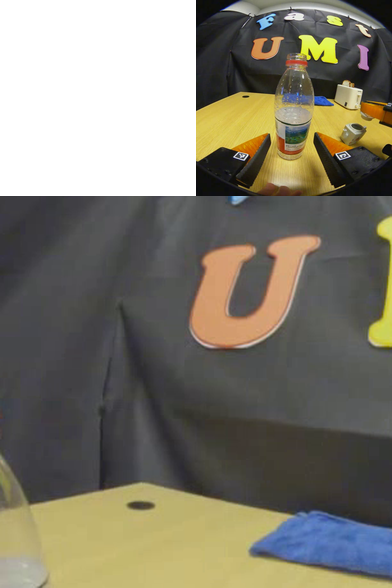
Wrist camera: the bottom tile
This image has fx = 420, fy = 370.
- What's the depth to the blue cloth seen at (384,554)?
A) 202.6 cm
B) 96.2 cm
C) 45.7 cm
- C
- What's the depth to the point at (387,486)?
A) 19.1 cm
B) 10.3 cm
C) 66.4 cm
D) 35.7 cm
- C
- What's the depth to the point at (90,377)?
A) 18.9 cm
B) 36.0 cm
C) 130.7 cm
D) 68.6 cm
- C
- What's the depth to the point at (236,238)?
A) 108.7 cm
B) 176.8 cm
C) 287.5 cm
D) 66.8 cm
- A
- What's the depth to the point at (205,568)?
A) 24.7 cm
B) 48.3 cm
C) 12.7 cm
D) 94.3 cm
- B
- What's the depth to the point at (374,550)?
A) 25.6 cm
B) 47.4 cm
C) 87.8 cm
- B
